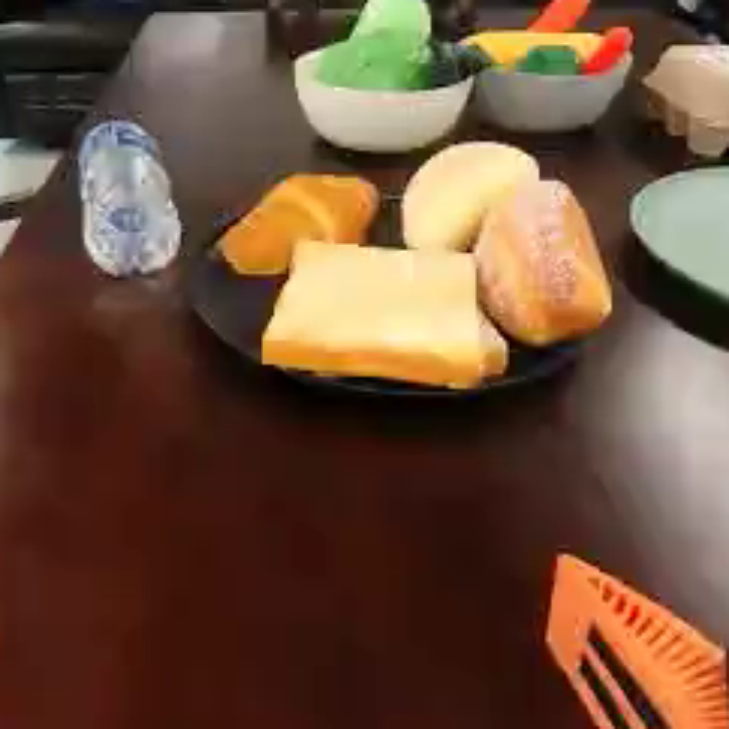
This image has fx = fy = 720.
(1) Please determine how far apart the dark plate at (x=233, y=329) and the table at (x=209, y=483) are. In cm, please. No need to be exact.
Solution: Approximately 12 cm.
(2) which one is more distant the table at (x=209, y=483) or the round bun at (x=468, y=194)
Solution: The round bun.
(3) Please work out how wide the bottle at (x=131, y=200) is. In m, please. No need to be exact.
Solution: Approximately 0.06 m.
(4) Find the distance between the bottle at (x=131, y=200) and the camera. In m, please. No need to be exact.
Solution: Approximately 0.48 m.
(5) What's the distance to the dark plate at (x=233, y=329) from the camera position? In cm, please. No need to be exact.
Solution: Approximately 42 cm.
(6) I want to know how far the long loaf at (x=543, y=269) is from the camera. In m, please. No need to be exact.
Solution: Approximately 0.39 m.
